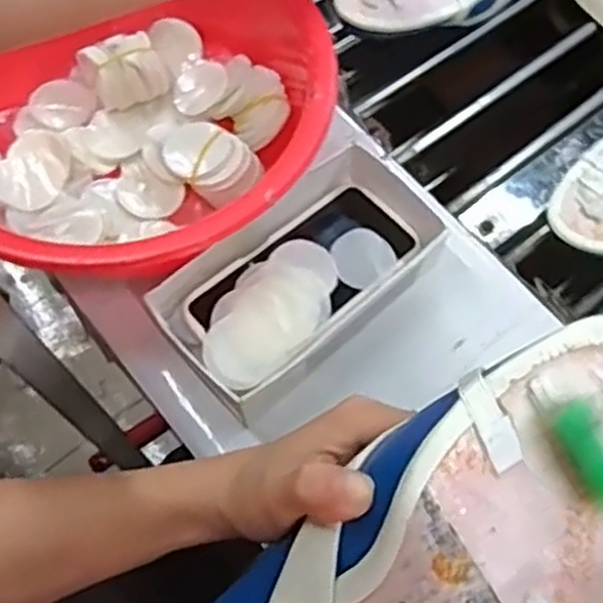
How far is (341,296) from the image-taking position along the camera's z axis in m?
0.54

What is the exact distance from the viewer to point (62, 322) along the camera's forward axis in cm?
145.2

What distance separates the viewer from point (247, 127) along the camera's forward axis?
58.9 centimetres

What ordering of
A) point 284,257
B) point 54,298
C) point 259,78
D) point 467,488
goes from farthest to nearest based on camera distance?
point 54,298, point 259,78, point 284,257, point 467,488

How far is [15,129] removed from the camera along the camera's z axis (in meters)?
0.60

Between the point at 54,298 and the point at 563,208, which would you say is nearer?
the point at 563,208

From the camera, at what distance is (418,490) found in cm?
26.6

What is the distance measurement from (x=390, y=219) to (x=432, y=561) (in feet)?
1.14

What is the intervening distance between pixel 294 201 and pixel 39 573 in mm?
292

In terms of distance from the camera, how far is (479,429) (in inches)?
10.45

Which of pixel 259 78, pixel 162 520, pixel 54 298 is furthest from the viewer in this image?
pixel 54 298

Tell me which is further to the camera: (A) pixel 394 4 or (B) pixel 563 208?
(A) pixel 394 4

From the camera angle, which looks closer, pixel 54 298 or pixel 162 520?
pixel 162 520

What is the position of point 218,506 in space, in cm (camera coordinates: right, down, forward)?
(-3.6, 9.1, 36.2)

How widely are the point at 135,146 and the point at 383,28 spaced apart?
0.748 ft

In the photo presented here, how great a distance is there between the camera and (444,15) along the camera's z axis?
641 millimetres

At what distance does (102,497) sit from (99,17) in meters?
0.28

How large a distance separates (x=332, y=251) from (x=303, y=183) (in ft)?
0.19

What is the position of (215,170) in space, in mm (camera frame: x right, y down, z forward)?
(-61, -94, 554)

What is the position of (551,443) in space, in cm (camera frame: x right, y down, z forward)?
(8.6, 4.9, 26.3)

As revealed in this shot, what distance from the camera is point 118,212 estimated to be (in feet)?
1.90

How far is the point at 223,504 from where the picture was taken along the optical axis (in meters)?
0.36

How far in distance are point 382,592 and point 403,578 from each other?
0.041 feet
